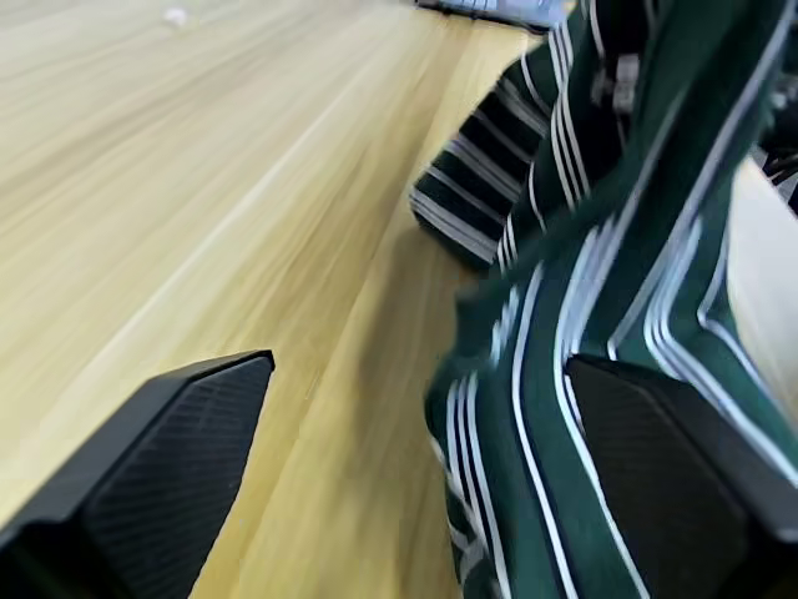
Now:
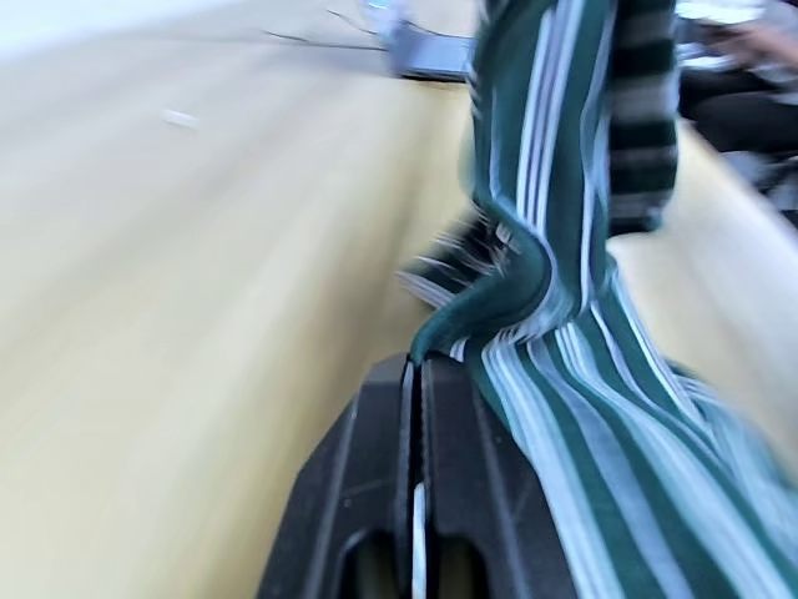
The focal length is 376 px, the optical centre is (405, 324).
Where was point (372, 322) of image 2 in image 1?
[376, 243]
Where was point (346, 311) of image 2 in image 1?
[349, 230]
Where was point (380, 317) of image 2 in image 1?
[385, 240]
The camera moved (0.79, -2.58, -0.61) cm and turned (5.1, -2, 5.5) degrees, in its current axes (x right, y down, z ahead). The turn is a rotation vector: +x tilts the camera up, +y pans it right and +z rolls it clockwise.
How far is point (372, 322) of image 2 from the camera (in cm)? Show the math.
In image 1: (376, 243)
Lens distortion: small
Corrected for the turn = (376, 243) rotated by (-5.1, 2, -5.5) degrees = (384, 280)
Shift in y = 280 - 322 = -42 px
Pixels from centre = 280 - 324 = -44 px
Depth = (focal length * move down - pixels from centre * move ahead) / shift = (376 * (-2.58) - (-44) * (-0.61)) / (-42) = (-970.08 - 26.84) / (-42) = -996.92 / (-42) = 23.7 cm
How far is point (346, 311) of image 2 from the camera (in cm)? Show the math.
In image 1: (349, 230)
Lens distortion: small
Corrected for the turn = (349, 230) rotated by (-5.1, 2, -5.5) degrees = (356, 270)
Shift in y = 270 - 311 = -41 px
Pixels from centre = 270 - 324 = -54 px
Depth = (focal length * move down - pixels from centre * move ahead) / shift = (376 * (-2.58) - (-54) * (-0.61)) / (-41) = (-970.08 - 32.94) / (-41) = -1003.02 / (-41) = 24.5 cm
